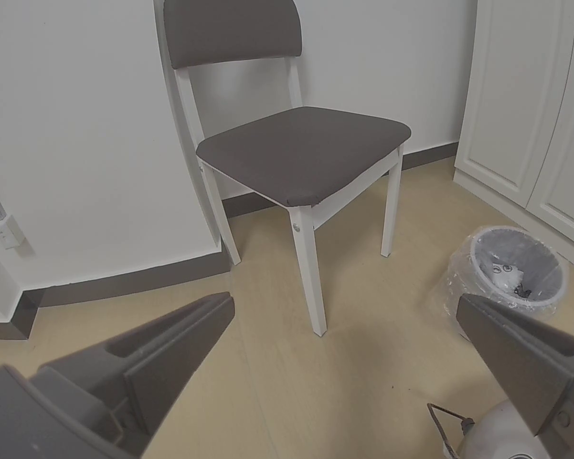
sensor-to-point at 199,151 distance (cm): 52.4
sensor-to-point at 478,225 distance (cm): 77.2
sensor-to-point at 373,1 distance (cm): 61.1
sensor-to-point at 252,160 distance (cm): 42.3
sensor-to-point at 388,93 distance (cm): 86.1
